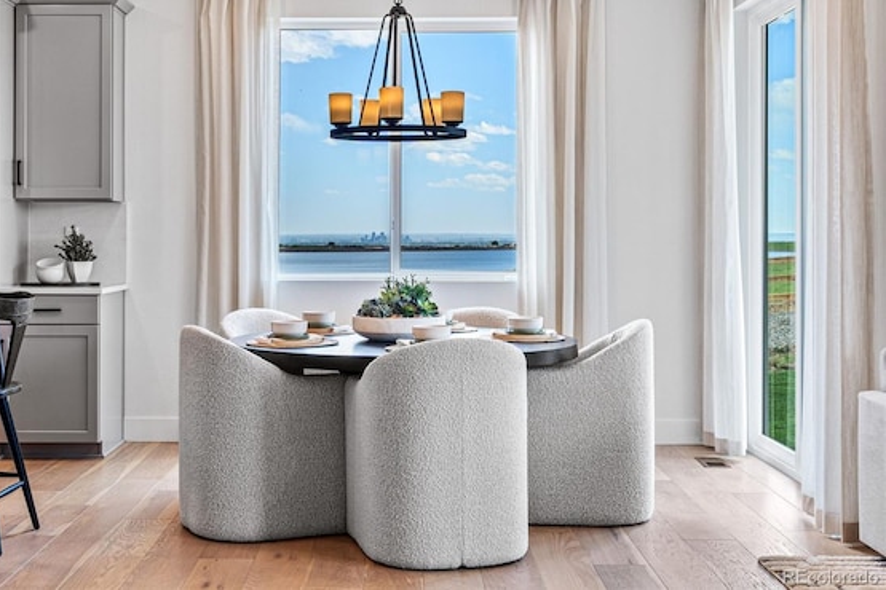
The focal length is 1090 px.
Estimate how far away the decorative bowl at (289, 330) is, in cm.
438.3
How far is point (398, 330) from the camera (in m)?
4.445
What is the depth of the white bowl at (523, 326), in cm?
443.4
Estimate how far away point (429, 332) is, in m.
4.152
